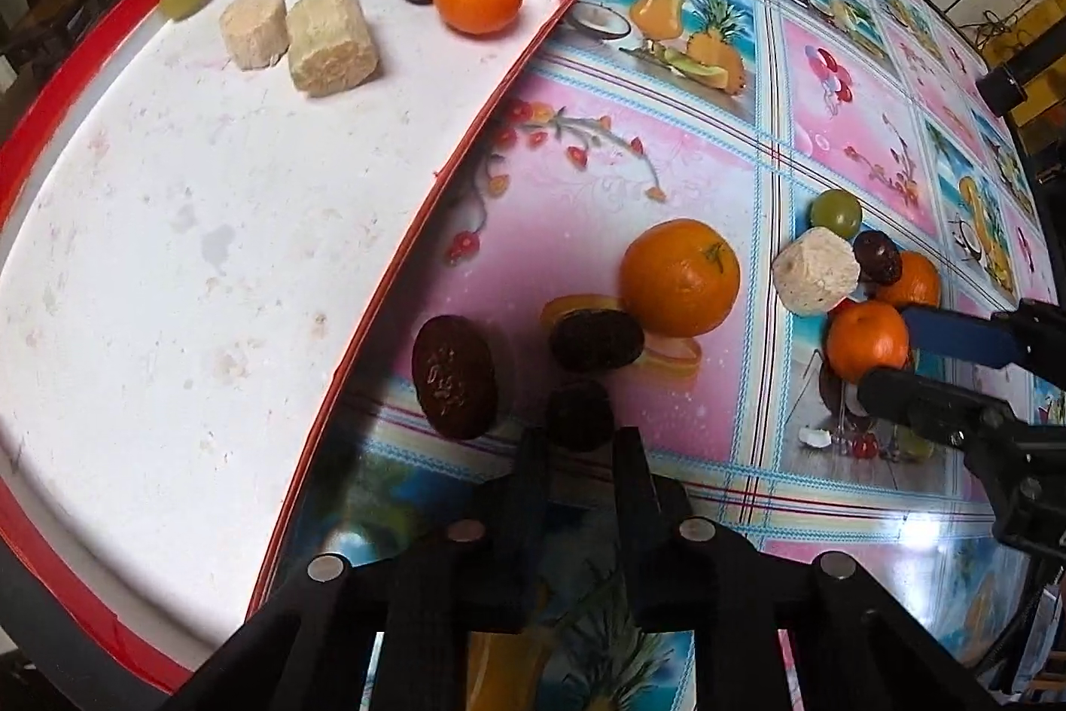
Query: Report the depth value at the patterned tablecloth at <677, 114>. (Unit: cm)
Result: 18.0 cm
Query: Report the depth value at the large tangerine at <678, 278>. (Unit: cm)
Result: 12.6 cm
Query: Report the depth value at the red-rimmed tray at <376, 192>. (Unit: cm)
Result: 13.3 cm
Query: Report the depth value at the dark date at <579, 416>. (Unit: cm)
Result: 12.2 cm
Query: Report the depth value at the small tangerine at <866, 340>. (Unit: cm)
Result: 14.7 cm
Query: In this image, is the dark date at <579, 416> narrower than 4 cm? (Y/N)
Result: Y
